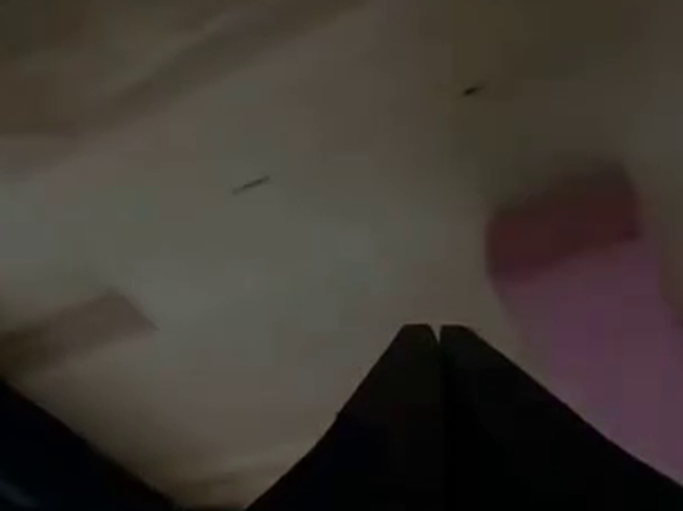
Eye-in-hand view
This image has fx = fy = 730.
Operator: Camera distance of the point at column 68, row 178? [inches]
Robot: 5.4 in
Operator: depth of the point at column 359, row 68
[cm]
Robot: 10.9 cm
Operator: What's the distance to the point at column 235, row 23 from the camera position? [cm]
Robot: 10.8 cm
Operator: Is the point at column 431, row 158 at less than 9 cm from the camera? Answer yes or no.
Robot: no
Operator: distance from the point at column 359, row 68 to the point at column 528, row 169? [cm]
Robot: 3.1 cm
